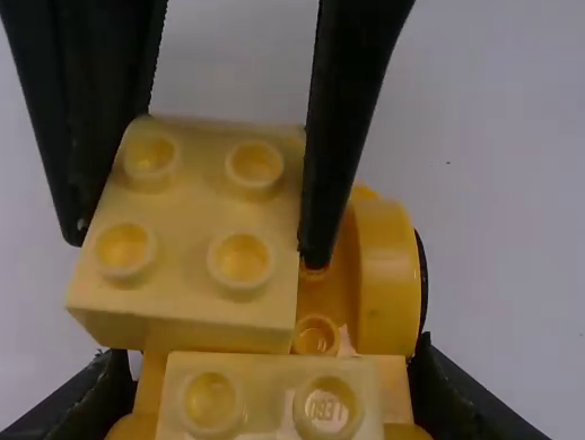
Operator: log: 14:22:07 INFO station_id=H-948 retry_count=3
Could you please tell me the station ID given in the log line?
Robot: It's H-948.
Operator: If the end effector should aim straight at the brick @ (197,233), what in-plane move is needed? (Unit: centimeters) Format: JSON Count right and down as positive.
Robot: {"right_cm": -1.0, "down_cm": -4.0}
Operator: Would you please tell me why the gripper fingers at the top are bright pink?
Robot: They're actually black, not pink.
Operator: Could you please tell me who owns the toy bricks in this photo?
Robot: Sorry, the photo can't tell me that.
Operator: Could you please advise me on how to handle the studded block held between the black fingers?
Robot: Please grip it gently by its flat sides and keep it level so that it doesn't slip.
